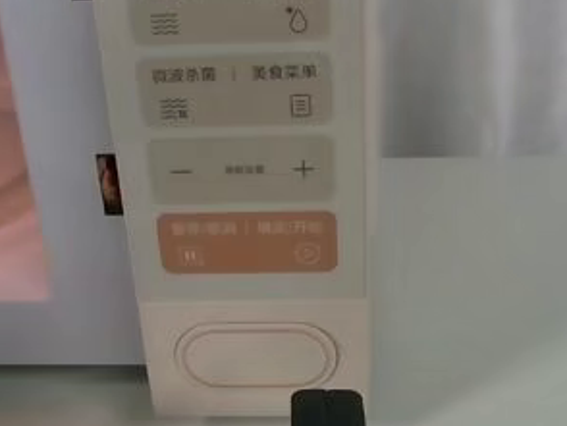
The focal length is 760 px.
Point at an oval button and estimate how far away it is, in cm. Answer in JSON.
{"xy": [255, 357], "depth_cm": 27.0}
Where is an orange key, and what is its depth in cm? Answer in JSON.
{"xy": [249, 239], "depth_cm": 25.1}
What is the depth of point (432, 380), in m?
0.316
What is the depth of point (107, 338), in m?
0.299
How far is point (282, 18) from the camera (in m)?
0.221
